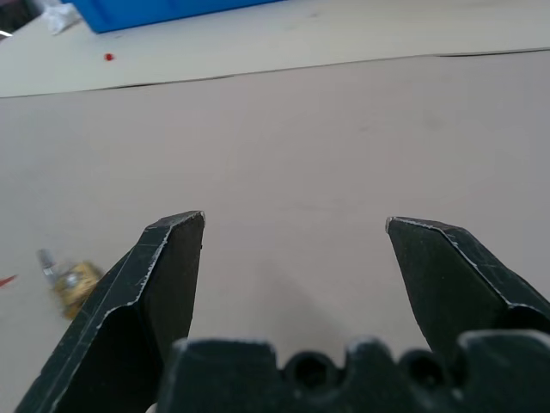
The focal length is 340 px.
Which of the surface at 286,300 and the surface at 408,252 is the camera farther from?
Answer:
I'd go with the surface at 286,300.
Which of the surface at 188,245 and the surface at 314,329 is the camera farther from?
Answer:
I'd go with the surface at 314,329.
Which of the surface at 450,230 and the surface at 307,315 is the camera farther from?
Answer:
I'd go with the surface at 307,315.
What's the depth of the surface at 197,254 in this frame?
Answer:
94mm or so.
